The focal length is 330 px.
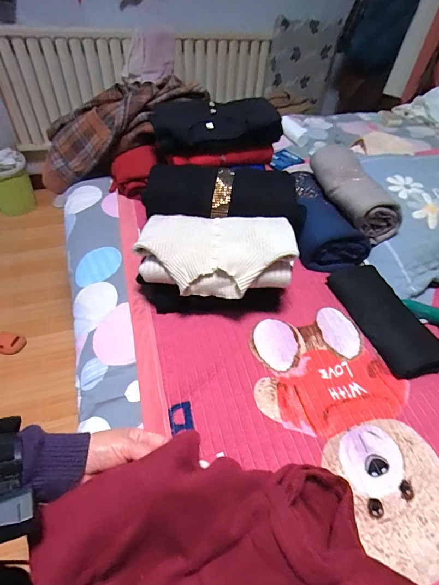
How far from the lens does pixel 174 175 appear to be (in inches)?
27.25

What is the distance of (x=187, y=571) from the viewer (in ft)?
1.11

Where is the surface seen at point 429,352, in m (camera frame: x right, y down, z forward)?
(0.321, 0.092, 0.506)

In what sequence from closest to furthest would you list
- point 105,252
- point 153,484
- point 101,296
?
1. point 153,484
2. point 101,296
3. point 105,252

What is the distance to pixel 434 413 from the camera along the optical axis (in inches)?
19.55

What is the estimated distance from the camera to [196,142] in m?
0.72

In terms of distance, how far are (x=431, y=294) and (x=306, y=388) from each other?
403 millimetres

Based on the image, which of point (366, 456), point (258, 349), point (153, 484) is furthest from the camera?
point (258, 349)

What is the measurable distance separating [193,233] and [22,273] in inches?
53.12

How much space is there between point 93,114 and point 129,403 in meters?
0.69

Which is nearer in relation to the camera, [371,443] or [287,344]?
[371,443]

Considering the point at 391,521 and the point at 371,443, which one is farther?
the point at 371,443

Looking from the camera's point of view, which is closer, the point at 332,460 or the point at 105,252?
the point at 332,460

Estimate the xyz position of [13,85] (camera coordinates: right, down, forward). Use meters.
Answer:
(-0.851, -0.853, 1.371)

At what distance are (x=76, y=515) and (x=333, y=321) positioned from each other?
1.507 ft

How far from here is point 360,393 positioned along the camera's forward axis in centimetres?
50.7

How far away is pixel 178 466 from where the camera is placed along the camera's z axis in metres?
0.34

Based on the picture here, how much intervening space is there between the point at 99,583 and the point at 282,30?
6.996 feet

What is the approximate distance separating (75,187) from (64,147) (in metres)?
0.10

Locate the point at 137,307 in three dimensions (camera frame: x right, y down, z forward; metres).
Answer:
(-0.144, 0.027, 0.587)

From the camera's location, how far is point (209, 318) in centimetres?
59.1

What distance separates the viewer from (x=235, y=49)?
1.75 m

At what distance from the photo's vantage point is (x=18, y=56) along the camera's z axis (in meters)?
1.23
